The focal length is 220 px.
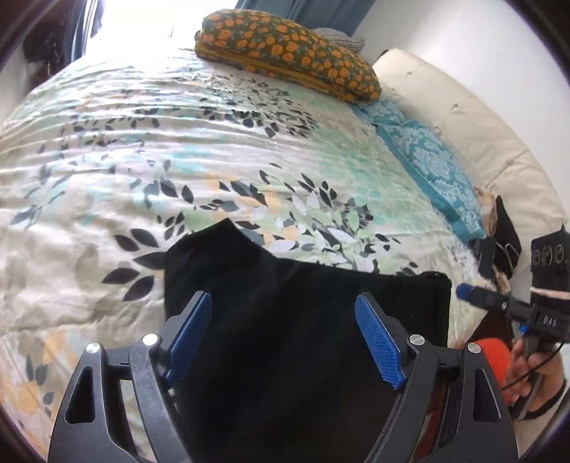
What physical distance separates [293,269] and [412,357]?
0.146m

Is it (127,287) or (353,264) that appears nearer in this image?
(127,287)

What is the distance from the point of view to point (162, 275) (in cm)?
19.2

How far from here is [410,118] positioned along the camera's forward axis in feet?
3.315

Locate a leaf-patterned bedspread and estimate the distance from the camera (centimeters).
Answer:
(178,160), 29.4 centimeters

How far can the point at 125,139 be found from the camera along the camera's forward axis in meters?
0.272

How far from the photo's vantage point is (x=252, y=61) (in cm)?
71.9

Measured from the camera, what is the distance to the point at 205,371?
0.445 feet

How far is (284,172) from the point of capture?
15.13 inches

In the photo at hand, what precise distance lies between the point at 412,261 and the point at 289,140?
1.249 feet

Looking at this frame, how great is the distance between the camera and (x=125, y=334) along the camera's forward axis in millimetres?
141

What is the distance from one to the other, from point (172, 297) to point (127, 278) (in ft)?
0.185

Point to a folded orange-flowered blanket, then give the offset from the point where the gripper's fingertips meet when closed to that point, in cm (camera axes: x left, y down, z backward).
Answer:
(289, 60), offset (-3.0, -78.2, -59.0)

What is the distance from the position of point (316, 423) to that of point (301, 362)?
59 millimetres

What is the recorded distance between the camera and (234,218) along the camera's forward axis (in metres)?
0.274

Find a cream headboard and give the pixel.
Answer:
(474,131)

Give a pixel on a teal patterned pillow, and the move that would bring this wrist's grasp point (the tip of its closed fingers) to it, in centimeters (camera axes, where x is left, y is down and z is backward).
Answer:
(431, 167), offset (-60.5, -31.1, -58.0)

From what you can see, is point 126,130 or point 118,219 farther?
point 126,130

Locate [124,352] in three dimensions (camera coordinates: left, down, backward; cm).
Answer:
(6.2, 4.6, -6.1)

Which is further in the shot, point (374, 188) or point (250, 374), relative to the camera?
point (374, 188)

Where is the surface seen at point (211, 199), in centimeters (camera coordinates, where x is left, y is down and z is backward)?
(9.3, -4.8, -27.6)

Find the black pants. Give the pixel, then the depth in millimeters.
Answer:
(306,320), 181 millimeters
